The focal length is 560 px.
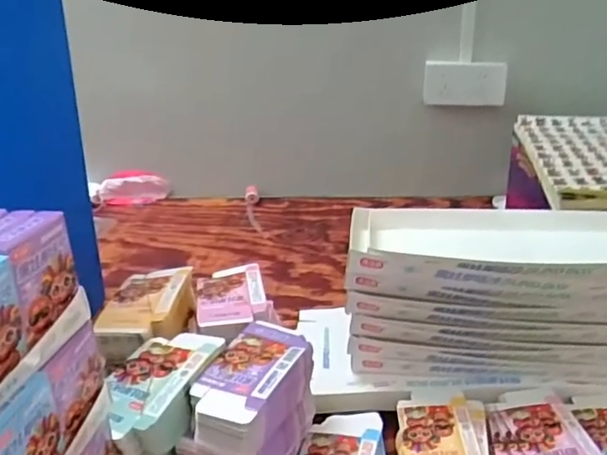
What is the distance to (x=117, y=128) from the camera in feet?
4.414

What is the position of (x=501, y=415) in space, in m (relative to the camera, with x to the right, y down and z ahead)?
(0.230, 0.219, 0.635)

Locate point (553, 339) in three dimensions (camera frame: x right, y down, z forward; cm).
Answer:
(30.1, 13.5, 65.2)

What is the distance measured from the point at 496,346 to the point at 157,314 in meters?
0.411

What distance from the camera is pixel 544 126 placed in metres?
1.053

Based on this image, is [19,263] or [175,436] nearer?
[19,263]

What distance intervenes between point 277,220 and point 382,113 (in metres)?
0.347

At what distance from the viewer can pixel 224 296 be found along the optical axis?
28.19 inches

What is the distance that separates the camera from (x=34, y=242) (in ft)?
1.278

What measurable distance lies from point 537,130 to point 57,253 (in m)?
0.903

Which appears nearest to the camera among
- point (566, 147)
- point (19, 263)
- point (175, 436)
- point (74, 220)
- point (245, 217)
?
point (19, 263)

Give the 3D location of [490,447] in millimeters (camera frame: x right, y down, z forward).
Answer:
(208, 245, 610)

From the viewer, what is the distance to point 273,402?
1.807 feet

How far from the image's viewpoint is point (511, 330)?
648 millimetres

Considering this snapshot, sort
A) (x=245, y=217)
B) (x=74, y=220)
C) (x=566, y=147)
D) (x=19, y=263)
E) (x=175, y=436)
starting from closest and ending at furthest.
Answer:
(x=19, y=263)
(x=175, y=436)
(x=74, y=220)
(x=566, y=147)
(x=245, y=217)

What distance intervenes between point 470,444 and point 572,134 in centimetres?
66.3

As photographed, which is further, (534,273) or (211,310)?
(211,310)

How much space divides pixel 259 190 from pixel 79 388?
38.89 inches

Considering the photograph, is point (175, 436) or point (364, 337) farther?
point (364, 337)

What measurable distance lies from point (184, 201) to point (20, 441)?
3.364ft

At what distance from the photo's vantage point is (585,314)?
2.036 ft

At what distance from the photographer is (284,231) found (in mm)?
1210

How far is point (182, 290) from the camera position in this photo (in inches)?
28.77
